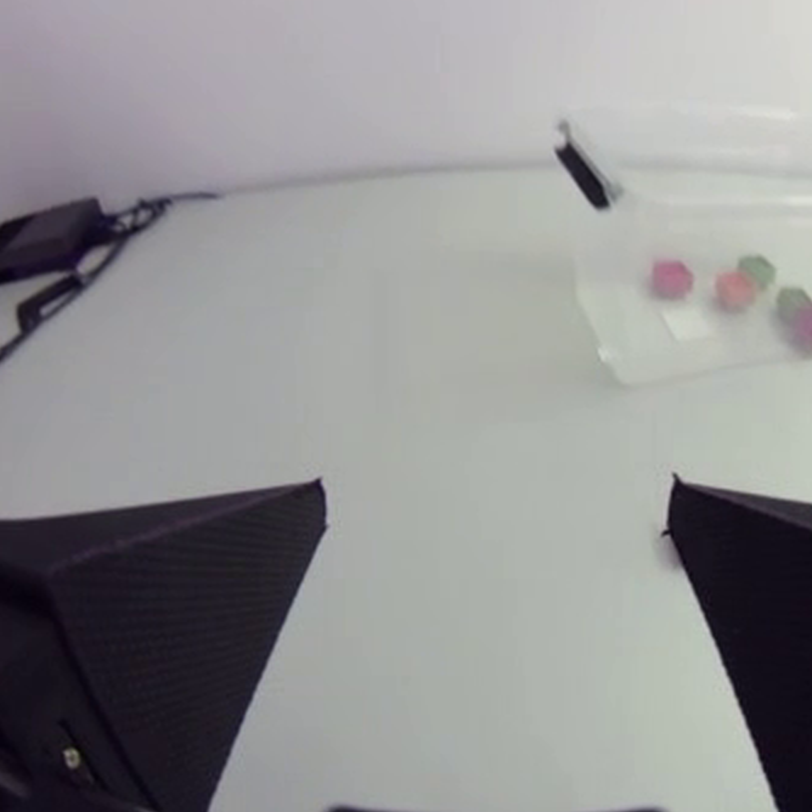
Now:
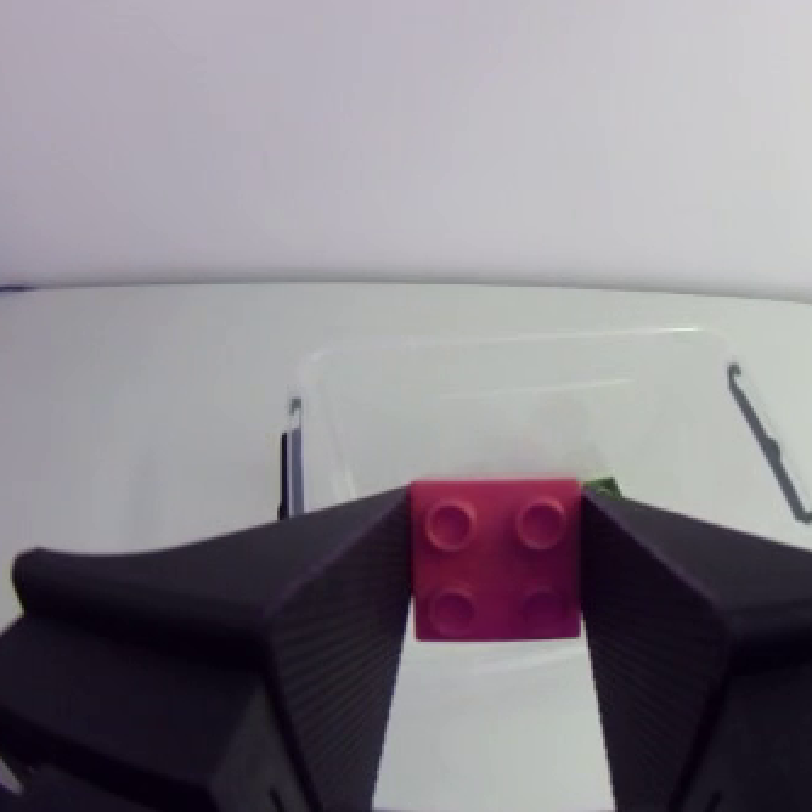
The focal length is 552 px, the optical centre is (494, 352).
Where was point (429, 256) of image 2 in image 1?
hidden
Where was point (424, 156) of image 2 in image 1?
[581, 62]
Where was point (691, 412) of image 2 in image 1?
[808, 175]
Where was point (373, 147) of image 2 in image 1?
[544, 55]
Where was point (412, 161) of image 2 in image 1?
[572, 66]
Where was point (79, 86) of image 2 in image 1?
[310, 7]
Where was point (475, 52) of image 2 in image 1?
out of view
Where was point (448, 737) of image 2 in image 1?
[688, 421]
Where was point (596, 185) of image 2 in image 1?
[703, 84]
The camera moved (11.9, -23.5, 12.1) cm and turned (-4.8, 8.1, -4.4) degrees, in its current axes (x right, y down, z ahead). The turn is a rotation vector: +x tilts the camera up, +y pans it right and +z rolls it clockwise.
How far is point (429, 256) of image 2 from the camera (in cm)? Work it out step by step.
Match in image 1: hidden, so can't triangulate
Depth by eye ~ 58.7 cm
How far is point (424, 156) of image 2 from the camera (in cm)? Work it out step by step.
Match in image 1: (581, 62)
Lens distortion: too large to triangulate
Depth by eye ~ 49.2 cm
